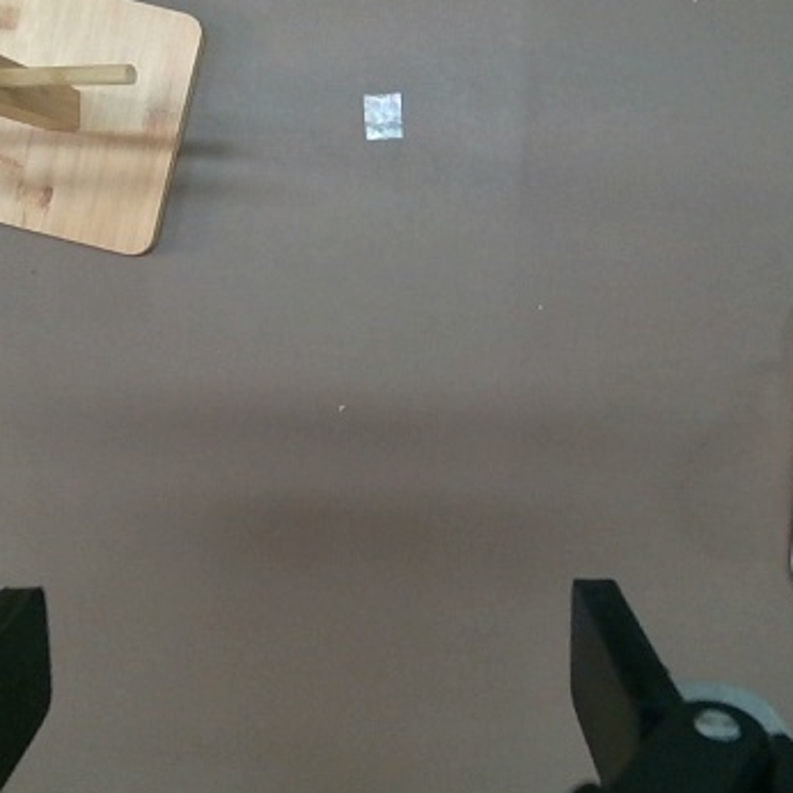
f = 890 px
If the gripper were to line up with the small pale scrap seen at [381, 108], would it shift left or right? For the small pale scrap seen at [381, 108], it's right.
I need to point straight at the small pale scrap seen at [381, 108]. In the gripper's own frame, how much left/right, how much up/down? To line the gripper up with the small pale scrap seen at [381, 108] in its own frame, it should move 1.6 cm to the right and 12.9 cm up.
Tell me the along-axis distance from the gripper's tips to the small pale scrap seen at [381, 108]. 42.6 cm.
